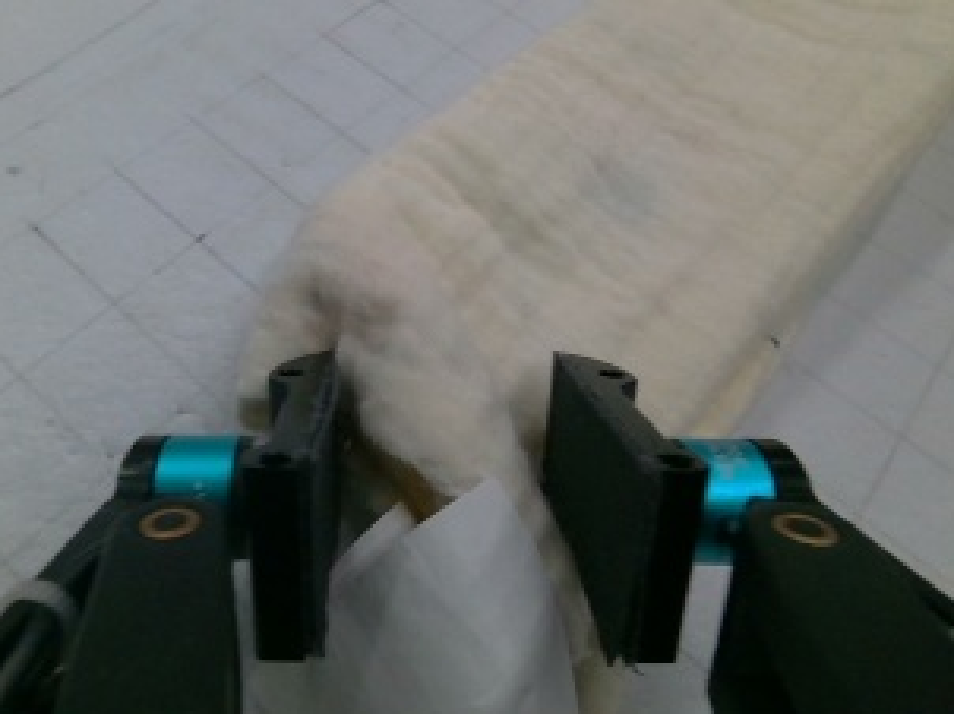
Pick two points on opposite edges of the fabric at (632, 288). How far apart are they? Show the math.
Actual size ≈ 7.7 cm
Edges: (388, 153), (772, 366)
Size in pixels = √((772 − 388)² + (366 − 153)²) = 439 px
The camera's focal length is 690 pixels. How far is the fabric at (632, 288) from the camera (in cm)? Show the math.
Depth = focal length × actual size ÷ size in pixels = 690 × 7.7 ÷ 439 = 12.1 cm
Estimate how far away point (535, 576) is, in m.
0.076
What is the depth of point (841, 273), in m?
0.138
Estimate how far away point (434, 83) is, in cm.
15.3
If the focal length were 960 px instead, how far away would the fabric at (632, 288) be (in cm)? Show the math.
Depth = focal length × actual size ÷ size in pixels = 960 × 7.7 ÷ 439 = 16.8 cm
